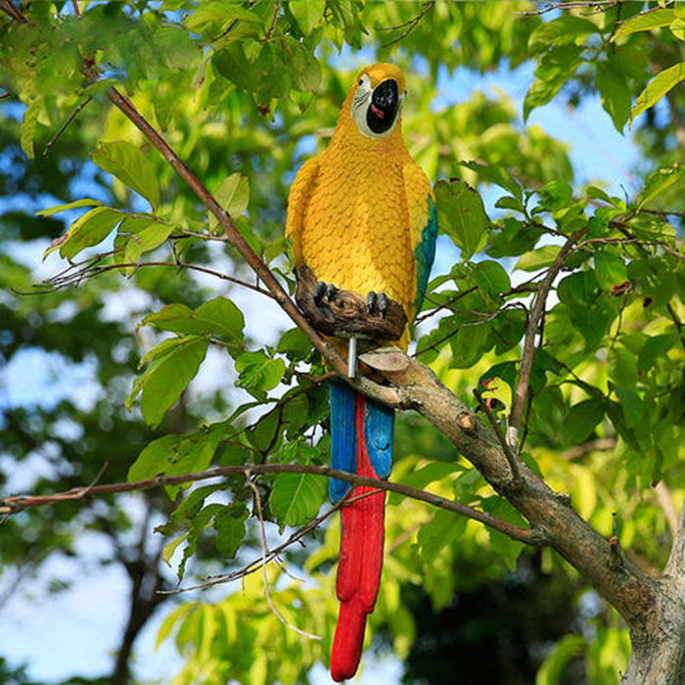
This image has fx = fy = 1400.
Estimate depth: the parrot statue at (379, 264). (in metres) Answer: About 1.045 m.
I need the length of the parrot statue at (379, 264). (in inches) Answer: About 18.1 in.
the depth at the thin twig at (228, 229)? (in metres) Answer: About 0.972 m.
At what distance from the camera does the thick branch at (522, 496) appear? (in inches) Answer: About 37.5 in.
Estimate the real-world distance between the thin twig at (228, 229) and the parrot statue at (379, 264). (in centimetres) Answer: About 13.1 cm.
